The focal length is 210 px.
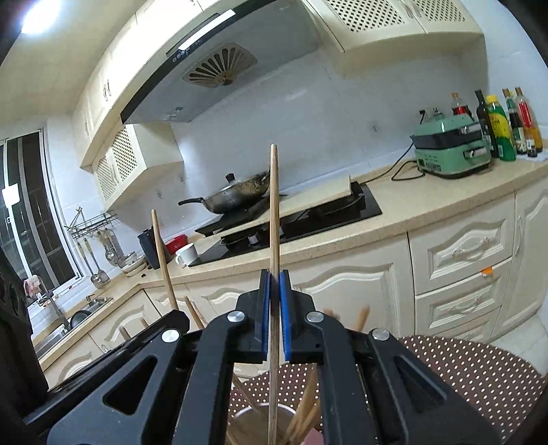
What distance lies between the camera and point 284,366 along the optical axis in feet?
1.01

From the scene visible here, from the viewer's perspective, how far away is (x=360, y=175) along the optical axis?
3.115ft

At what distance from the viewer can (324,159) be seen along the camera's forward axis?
1.00 m

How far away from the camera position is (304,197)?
2.600 ft

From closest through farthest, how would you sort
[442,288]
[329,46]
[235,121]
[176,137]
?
[442,288]
[329,46]
[235,121]
[176,137]

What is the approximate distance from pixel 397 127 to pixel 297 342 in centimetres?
107.3

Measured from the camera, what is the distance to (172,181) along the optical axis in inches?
53.38

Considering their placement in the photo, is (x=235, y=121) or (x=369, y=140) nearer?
(x=369, y=140)

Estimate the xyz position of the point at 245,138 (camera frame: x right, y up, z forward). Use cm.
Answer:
(-15.4, 46.4, 108.7)

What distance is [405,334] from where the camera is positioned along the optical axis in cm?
54.8

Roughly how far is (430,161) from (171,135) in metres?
1.43

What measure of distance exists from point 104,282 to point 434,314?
188.0 centimetres

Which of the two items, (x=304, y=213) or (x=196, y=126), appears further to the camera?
(x=196, y=126)

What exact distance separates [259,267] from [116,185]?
123.1 centimetres

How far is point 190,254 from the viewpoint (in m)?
0.86

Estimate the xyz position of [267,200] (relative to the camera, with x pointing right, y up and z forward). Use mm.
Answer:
(-25, 97, 880)

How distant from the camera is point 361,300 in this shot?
1.824 ft
